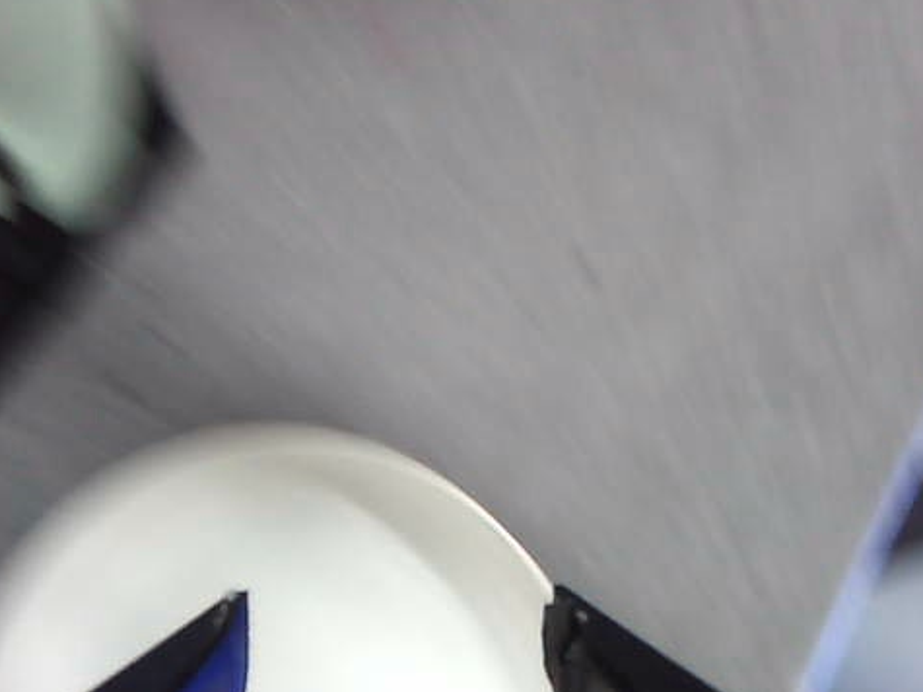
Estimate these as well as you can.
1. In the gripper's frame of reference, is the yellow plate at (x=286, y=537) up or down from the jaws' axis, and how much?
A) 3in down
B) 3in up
A
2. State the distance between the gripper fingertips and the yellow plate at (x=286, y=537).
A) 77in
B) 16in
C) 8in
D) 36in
C
